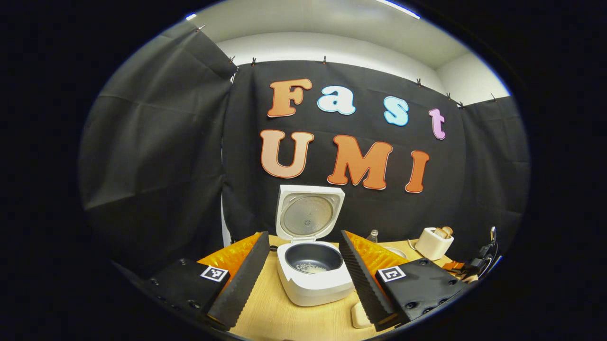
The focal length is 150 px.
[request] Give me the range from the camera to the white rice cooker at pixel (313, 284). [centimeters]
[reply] Looks like 25.7 centimeters.
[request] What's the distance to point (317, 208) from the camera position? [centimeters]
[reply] About 50.8 centimeters from the camera.
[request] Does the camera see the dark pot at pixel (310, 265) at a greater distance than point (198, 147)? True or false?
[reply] False
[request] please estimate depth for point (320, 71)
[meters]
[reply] 0.802 meters, roughly.
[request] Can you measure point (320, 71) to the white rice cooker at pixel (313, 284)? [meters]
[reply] I'd say 1.198 meters.
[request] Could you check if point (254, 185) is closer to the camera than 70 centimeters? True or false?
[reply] False
